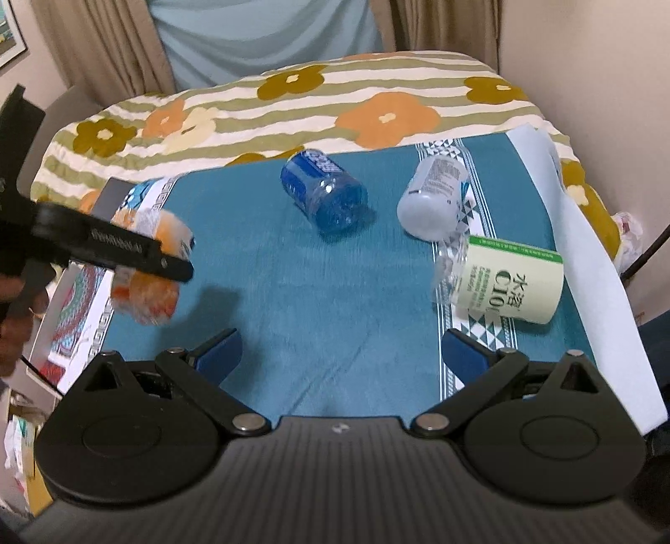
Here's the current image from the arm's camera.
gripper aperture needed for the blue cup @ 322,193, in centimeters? I'd put it at 5.8 centimeters.
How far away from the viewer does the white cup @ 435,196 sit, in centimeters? That's 25.5 centimeters.
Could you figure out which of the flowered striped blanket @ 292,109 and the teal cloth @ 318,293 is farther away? The flowered striped blanket.
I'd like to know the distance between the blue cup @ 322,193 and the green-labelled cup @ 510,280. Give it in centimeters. Around 18.0 centimeters, point to point.
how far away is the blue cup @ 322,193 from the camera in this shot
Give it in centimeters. Roughly 28.6 centimeters.
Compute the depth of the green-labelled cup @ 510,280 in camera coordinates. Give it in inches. Somewhere near 7.8 inches.
